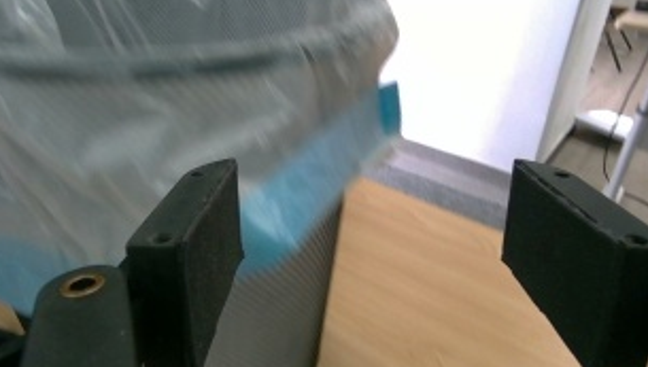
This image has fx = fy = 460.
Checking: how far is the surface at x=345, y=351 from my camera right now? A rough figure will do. 15 in.
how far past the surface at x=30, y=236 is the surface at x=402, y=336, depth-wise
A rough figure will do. 9 in.
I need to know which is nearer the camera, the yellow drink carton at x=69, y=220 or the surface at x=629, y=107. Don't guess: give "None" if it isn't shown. None
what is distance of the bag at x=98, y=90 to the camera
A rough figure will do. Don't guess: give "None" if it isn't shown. 5 in.
